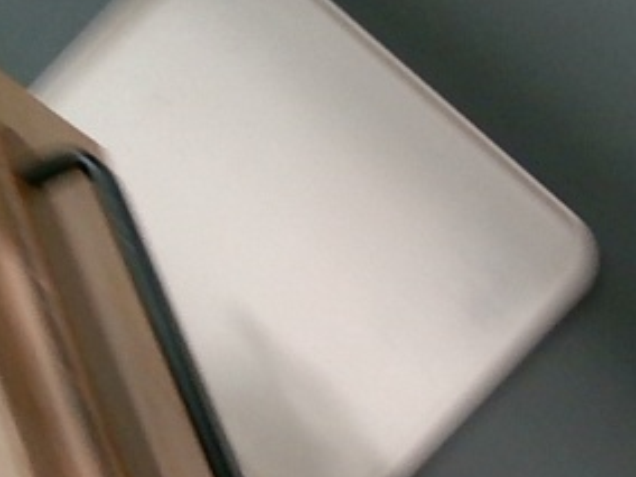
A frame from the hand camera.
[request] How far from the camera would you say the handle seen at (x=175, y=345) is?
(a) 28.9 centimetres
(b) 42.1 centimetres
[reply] (a) 28.9 centimetres
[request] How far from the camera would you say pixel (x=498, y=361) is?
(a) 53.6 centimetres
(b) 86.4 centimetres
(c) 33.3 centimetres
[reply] (a) 53.6 centimetres
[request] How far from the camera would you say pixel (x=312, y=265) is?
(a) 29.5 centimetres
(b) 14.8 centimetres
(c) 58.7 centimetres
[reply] (c) 58.7 centimetres
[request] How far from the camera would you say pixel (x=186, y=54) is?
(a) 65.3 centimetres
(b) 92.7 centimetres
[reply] (a) 65.3 centimetres
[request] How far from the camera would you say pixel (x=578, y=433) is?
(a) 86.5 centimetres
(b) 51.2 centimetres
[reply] (b) 51.2 centimetres
